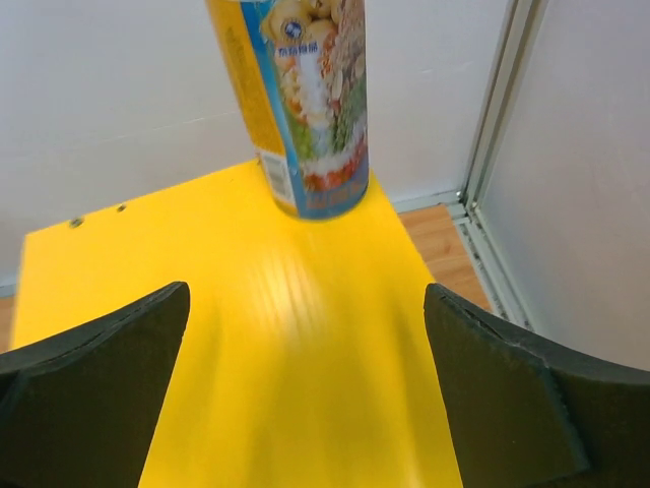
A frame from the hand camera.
How far are the fingers' ends from the can @ (295,53) (centimeters)? A rough figure will do. Don't use digits. -> nine centimetres
